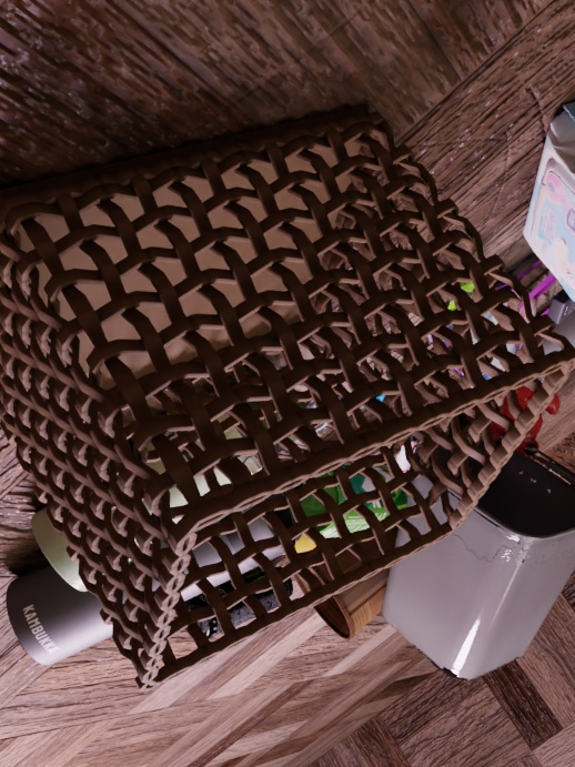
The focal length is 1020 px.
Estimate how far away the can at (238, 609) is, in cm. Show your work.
Edges: (198, 624), (291, 580)
True span across the view ~ 12.5 cm
Span in pixels = sqrt((291 - 198)**2 + (624 - 580)**2) = 103 px
Depth = focal length * true span / span in pixels = 1020 * 12.5 / 103 = 123.8 cm
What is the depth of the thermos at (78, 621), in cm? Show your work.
Edges: (6, 605), (253, 612)
True span across the view ~ 21.3 cm
Span in pixels = sqrt((253 - 6)**2 + (612 - 605)**2) = 247 px
Depth = focal length * true span / span in pixels = 1020 * 21.3 / 247 = 88.0 cm
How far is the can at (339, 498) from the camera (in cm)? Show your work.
Edges: (296, 540), (407, 494)
True span across the view ~ 13.0 cm
Span in pixels = sqrt((407 - 296)**2 + (540 - 494)**2) = 120 px
Depth = focal length * true span / span in pixels = 1020 * 13.0 / 120 = 110.5 cm
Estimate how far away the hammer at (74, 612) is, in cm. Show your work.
Edges: (6, 603), (253, 612)
True span across the view ~ 23.6 cm
Span in pixels = sqrt((253 - 6)**2 + (612 - 603)**2) = 247 px
Depth = focal length * true span / span in pixels = 1020 * 23.6 / 247 = 97.5 cm
